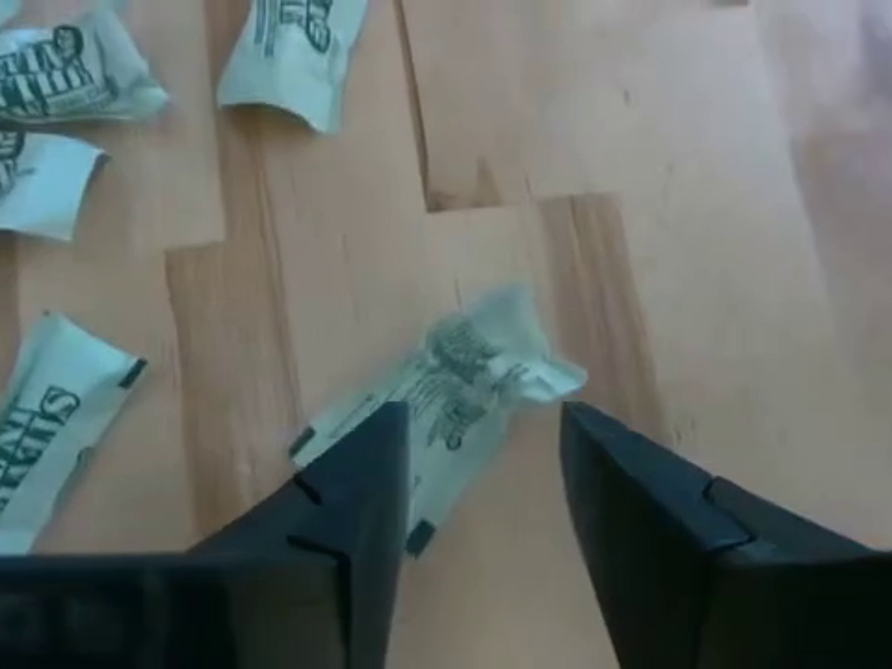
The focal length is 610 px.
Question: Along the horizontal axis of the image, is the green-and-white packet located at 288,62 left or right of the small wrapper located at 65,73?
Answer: Right.

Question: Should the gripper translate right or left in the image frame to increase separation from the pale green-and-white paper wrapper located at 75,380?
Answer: Right.

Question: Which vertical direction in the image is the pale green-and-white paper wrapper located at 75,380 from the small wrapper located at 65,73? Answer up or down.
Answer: Down.

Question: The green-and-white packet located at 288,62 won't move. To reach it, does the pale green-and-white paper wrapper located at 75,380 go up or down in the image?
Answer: Up.

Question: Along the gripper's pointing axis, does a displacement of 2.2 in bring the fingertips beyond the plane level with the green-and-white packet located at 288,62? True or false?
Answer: True.

